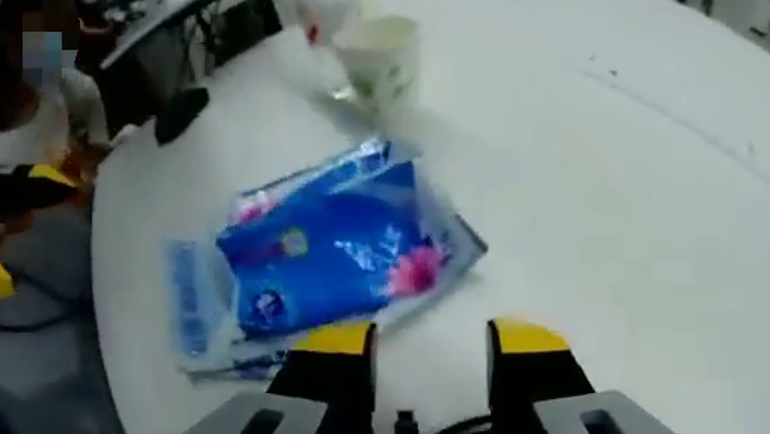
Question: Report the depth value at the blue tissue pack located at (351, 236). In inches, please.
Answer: 7.0 in

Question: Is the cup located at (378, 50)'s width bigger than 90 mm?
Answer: no

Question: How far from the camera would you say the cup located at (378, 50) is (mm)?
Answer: 217 mm

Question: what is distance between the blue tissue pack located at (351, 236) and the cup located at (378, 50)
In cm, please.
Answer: 13.1 cm

